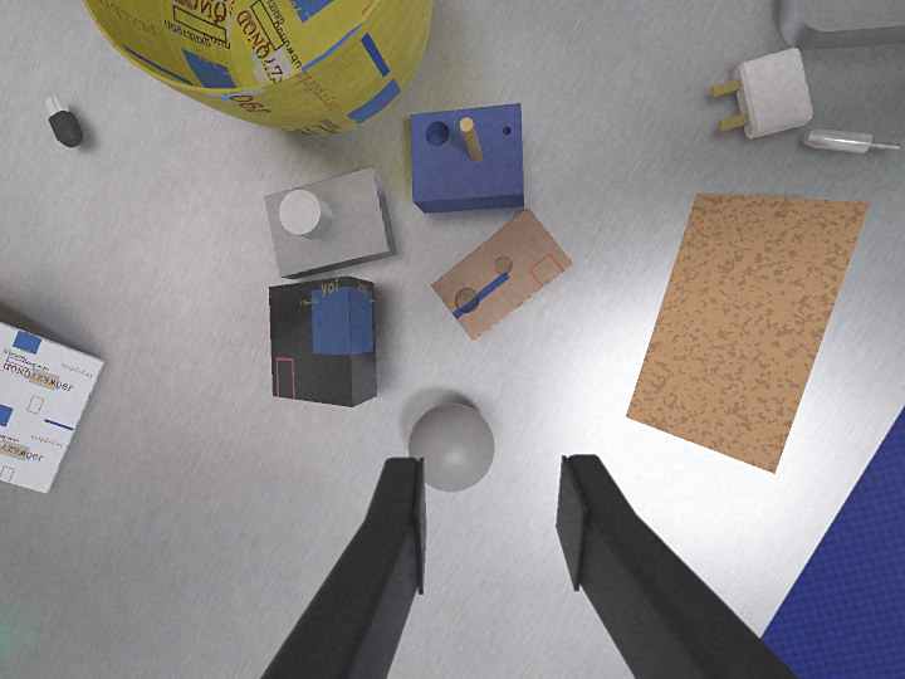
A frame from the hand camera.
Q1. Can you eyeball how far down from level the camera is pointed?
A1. around 80°

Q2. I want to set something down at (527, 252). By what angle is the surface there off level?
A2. around 0°

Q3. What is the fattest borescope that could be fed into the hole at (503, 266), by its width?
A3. around 12 millimeters

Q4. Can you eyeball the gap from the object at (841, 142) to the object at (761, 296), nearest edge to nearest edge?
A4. around 40 millimeters

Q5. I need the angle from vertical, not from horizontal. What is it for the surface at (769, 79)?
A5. around 90°

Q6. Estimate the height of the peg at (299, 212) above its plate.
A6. around 19 millimeters

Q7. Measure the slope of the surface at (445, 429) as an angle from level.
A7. around 36°

